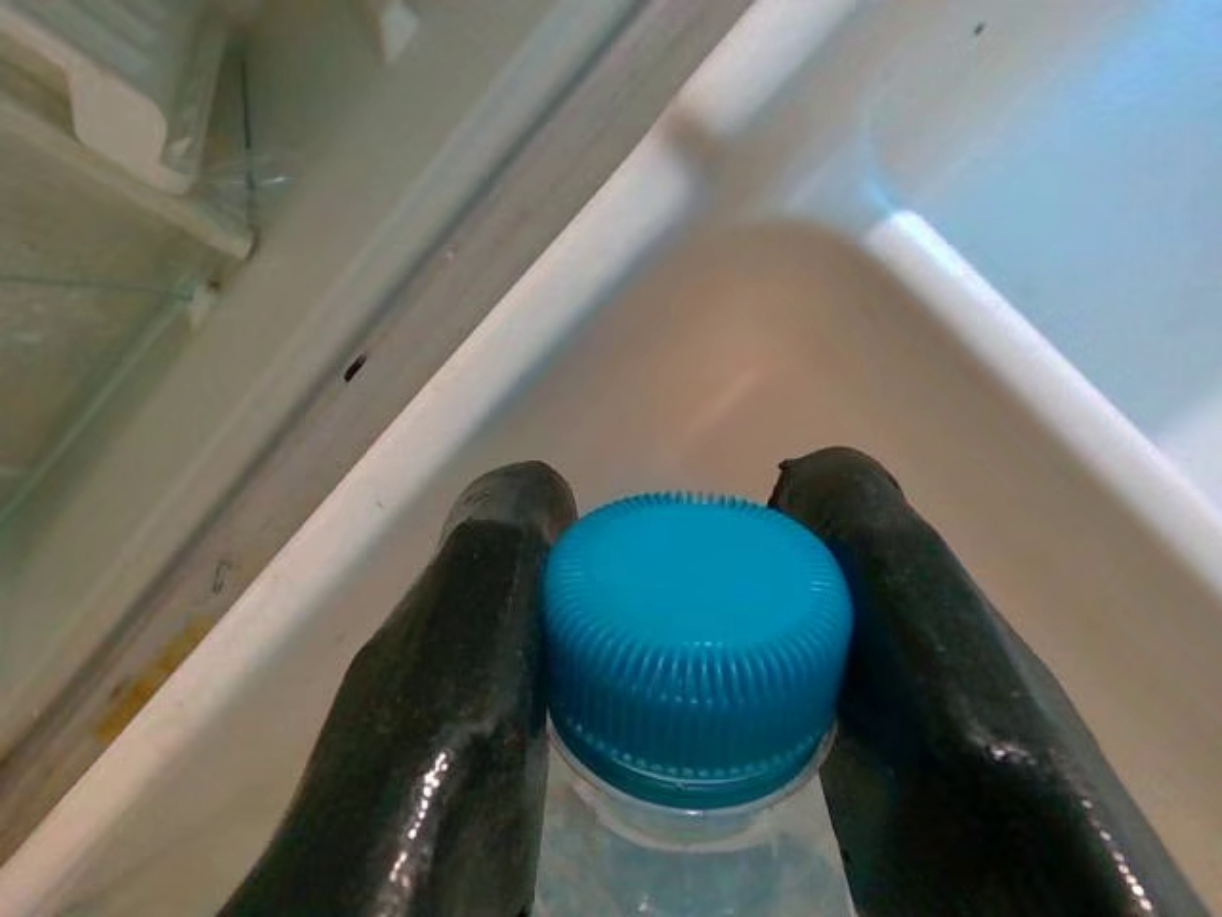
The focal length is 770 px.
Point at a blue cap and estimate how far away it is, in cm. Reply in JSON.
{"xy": [695, 640], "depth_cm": 6.5}
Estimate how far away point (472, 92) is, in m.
0.220
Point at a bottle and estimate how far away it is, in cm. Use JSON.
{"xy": [692, 765], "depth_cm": 6.6}
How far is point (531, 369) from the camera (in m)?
0.108
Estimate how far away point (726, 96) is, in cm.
9.0
